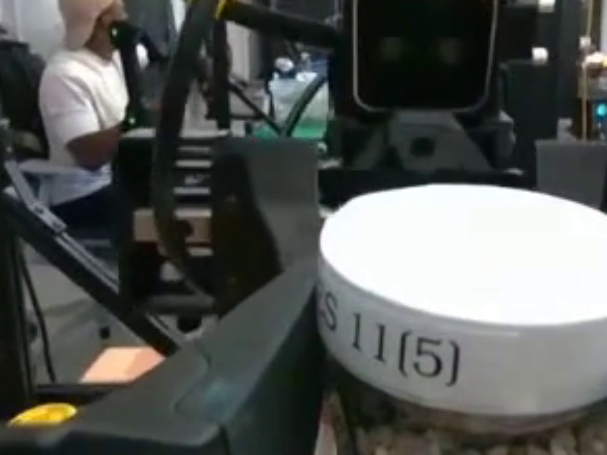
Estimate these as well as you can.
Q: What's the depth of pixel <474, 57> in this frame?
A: roughly 20.1 cm
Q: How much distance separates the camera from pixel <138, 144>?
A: roughly 20.0 cm
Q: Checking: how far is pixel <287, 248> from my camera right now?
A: roughly 16.8 cm
